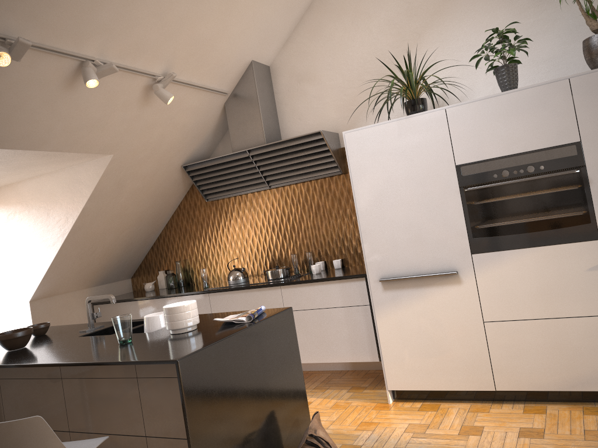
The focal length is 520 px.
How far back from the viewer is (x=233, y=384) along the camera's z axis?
2431 mm

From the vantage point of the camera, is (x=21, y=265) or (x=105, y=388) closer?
(x=105, y=388)

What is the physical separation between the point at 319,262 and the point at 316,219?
0.40 meters

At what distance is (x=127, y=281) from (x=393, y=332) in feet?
11.2

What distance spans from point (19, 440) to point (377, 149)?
2.70 meters

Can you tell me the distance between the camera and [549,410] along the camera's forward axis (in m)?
3.19

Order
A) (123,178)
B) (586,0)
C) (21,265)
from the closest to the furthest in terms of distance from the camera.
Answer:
(586,0), (123,178), (21,265)

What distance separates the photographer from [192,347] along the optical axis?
2327 millimetres

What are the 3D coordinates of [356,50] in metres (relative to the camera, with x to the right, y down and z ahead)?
(0.51, -1.33, 4.55)

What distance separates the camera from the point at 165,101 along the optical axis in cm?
390

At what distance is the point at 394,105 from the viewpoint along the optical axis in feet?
14.5

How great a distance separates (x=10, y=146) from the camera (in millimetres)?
3431

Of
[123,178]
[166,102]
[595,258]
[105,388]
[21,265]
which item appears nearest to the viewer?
[105,388]

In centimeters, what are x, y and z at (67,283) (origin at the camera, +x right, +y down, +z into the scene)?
(-226, 80, 506)

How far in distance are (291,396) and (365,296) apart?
1287 millimetres

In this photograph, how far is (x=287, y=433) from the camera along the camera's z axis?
2.76m

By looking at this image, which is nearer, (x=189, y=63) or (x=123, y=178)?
(x=189, y=63)

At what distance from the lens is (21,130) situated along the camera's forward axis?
3.41m

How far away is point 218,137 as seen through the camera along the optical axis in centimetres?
519

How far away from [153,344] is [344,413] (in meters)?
1.73

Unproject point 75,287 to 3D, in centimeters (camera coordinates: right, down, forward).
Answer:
(-225, 87, 522)

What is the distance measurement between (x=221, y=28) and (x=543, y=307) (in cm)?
309

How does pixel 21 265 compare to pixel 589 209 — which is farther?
pixel 21 265
